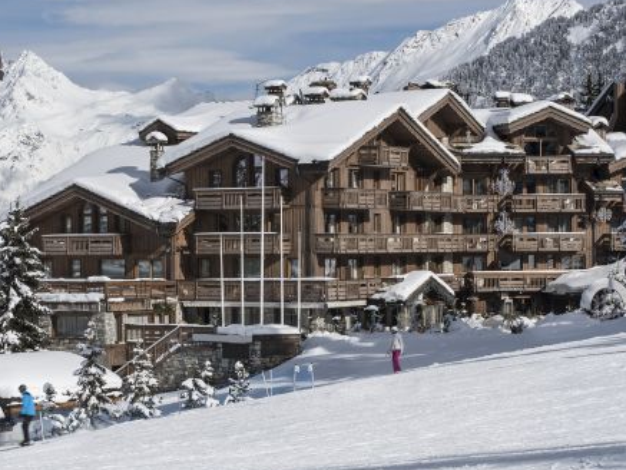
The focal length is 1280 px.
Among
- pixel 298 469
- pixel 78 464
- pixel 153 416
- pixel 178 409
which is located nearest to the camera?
pixel 298 469

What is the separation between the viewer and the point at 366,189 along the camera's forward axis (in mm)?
61149

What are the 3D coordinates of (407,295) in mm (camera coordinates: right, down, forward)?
(4345, 2805, 59058)

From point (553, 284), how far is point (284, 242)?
52.3ft

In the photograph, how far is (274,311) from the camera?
58.9 metres

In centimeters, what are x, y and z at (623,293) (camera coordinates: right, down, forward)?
(1414, 264, 5881)

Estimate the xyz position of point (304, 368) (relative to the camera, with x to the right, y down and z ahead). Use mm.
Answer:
(-323, 4942, 47144)

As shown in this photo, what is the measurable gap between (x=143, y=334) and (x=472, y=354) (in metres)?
18.8

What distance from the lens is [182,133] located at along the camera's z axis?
7036cm

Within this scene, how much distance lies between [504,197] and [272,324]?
19.2 meters

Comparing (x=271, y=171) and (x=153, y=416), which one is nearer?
(x=153, y=416)

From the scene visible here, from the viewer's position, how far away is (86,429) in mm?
30416

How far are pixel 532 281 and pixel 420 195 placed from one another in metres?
8.59

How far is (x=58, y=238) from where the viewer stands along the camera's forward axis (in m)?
61.8

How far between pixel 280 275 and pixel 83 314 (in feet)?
32.5

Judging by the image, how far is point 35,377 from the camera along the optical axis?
4177cm

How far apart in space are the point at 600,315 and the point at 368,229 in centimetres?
1414

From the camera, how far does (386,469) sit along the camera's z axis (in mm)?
16097

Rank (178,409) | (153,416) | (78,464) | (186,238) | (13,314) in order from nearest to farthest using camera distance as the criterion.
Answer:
(78,464), (153,416), (178,409), (13,314), (186,238)

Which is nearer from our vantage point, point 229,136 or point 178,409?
point 178,409

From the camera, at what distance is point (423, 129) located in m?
63.1

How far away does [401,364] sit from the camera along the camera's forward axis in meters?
44.0

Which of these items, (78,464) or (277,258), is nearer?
(78,464)
